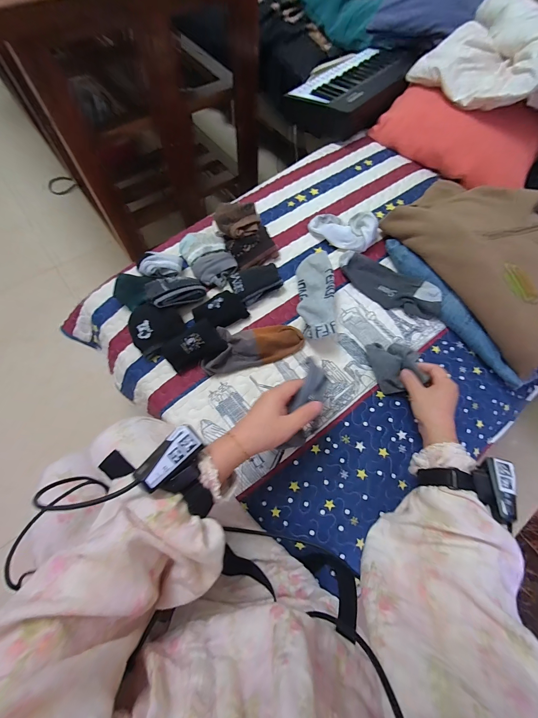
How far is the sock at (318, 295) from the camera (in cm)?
53.1
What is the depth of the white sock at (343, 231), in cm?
60.1
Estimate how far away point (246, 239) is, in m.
0.526
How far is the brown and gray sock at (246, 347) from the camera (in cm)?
50.7
